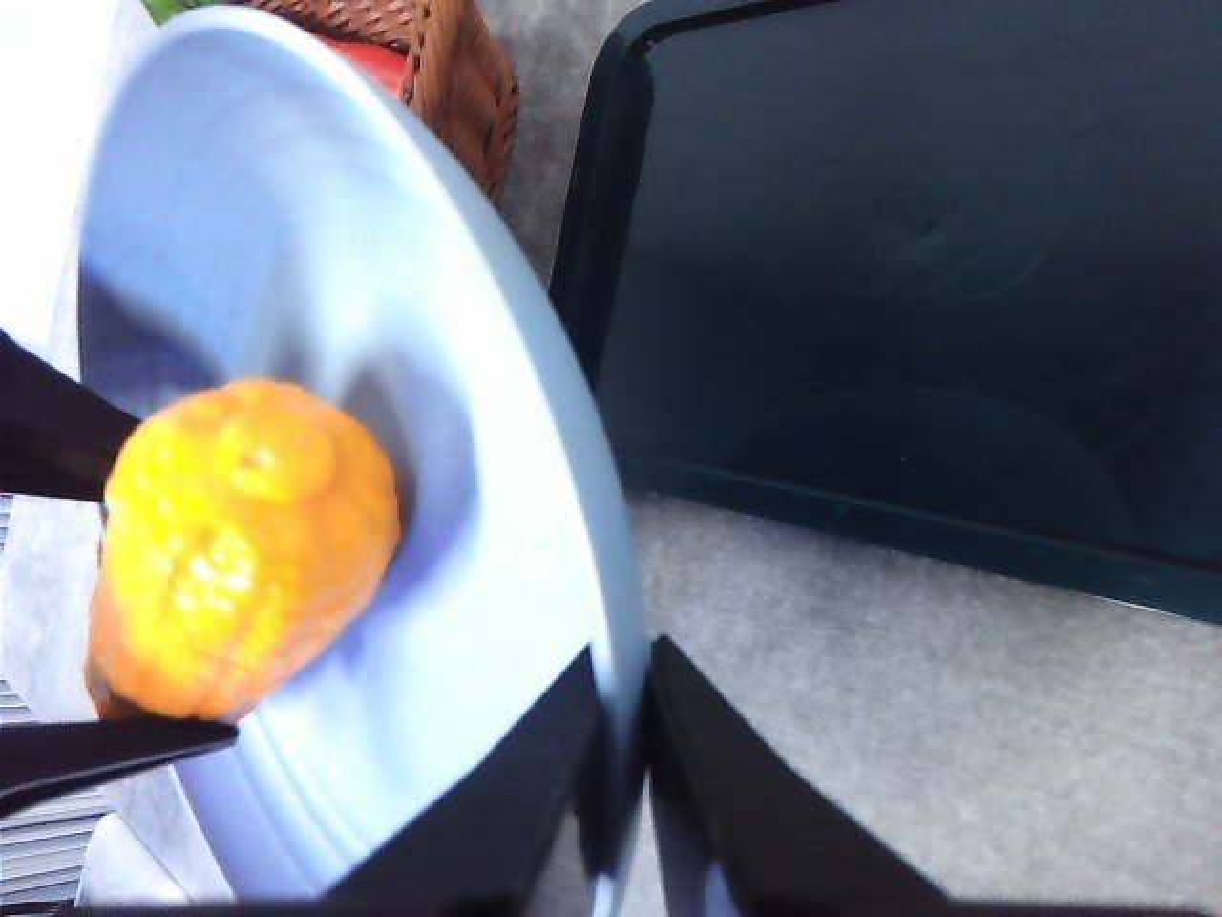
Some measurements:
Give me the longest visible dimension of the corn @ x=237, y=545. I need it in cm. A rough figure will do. Maybe 7 cm.
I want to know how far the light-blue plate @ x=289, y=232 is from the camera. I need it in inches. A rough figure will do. I'd estimate 6 in.
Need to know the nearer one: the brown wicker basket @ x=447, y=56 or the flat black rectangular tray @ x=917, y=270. The flat black rectangular tray, by the look of it.
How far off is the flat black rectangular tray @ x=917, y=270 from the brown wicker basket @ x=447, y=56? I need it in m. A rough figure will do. About 0.17 m.
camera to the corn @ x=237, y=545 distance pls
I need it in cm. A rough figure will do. Roughly 14 cm.
